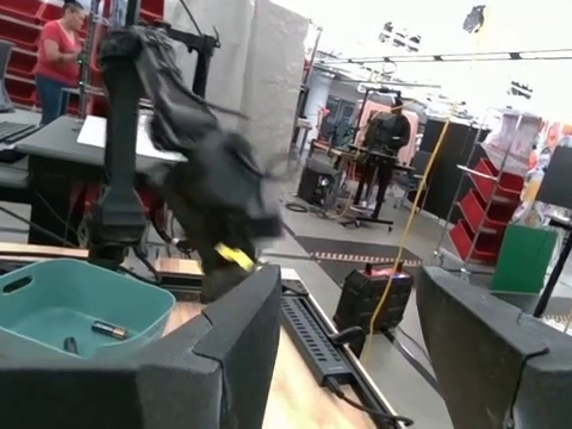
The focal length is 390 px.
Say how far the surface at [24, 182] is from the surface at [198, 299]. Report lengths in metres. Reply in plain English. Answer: The straight-line distance between the surface at [24, 182] and the surface at [198, 299] is 0.52 m.
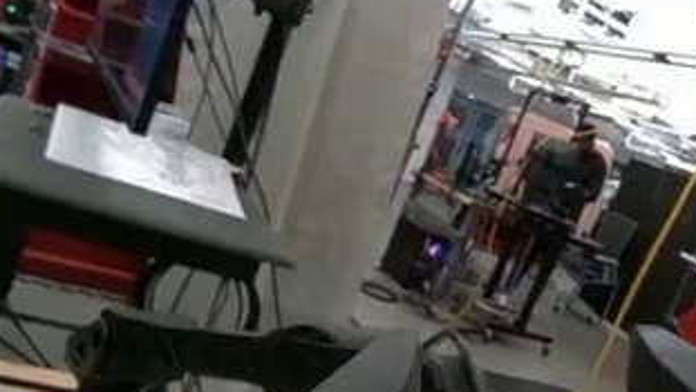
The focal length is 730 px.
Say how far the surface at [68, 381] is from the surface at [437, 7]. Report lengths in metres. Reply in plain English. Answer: The straight-line distance between the surface at [68, 381] and the surface at [437, 7] is 1.85 m.
